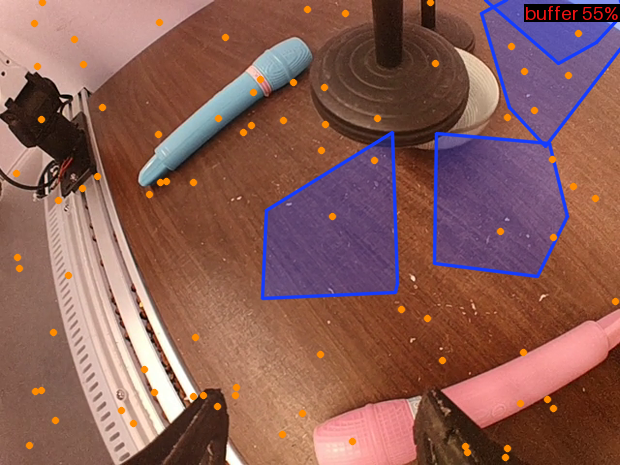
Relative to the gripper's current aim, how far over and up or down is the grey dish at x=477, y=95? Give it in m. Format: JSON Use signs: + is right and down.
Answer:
{"right_m": 0.123, "down_m": -0.095}
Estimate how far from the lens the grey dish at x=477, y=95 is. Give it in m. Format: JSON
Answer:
{"answer_m": 0.219}
